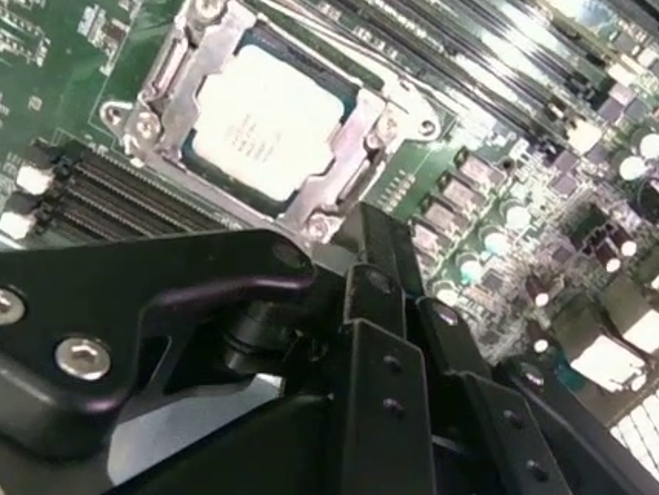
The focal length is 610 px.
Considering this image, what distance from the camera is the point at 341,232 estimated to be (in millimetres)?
156

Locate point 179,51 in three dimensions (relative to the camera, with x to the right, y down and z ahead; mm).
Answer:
(-49, -64, 201)

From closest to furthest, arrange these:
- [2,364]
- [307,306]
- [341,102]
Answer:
1. [2,364]
2. [307,306]
3. [341,102]

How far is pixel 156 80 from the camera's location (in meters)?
0.206

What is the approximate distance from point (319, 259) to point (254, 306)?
0.026m

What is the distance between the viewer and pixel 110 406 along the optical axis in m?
0.066

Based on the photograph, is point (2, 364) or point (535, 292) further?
point (535, 292)

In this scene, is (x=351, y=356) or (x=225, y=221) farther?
(x=225, y=221)

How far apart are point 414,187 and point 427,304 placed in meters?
0.107

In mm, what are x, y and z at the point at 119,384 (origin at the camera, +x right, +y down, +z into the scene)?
(-24, 16, 69)

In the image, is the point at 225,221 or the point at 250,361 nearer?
the point at 250,361

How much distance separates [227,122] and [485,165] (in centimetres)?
9.1

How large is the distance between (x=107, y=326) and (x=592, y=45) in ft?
0.590

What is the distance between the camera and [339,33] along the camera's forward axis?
0.200m

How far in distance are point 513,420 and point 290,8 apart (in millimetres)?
151

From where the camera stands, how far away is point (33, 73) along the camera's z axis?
213mm

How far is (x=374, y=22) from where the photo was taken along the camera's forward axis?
198 mm

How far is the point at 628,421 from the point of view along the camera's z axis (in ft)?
0.726

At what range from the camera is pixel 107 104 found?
216 millimetres

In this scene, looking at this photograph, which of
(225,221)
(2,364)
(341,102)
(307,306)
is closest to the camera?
(2,364)

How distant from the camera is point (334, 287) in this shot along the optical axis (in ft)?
0.389

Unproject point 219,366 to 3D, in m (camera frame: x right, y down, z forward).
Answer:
(-0.019, 0.021, 0.105)

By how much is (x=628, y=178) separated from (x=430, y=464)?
0.172m
